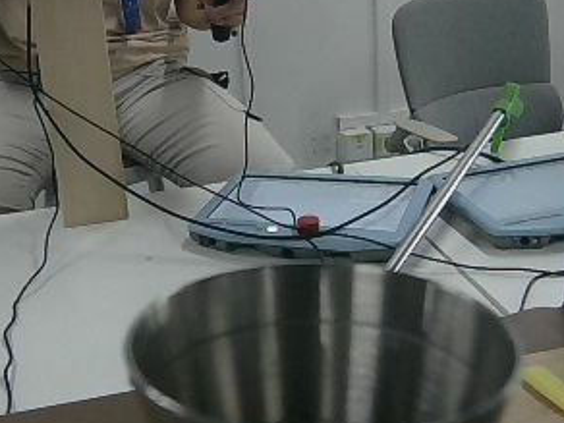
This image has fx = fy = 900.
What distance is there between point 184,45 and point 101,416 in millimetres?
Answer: 1122 mm
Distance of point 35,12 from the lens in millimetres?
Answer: 1165 mm
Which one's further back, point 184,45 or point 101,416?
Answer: Point 184,45
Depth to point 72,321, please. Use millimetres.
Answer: 1028 mm
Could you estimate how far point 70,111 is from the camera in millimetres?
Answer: 1219 mm
